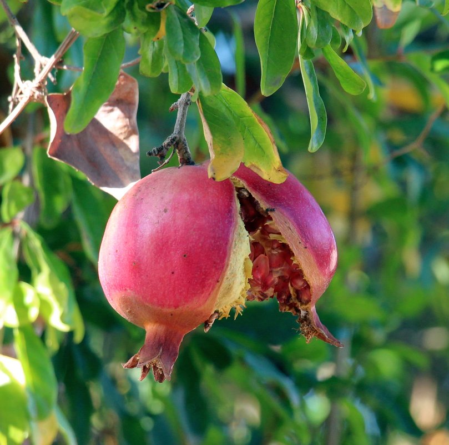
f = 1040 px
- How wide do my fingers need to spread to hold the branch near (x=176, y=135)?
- 0.007 m
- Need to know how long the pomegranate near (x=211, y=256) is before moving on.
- 0.091 m
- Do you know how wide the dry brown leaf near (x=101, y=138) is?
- 0.042 m
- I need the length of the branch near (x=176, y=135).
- 0.030 m
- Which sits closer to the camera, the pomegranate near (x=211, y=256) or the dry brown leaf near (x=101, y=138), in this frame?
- the pomegranate
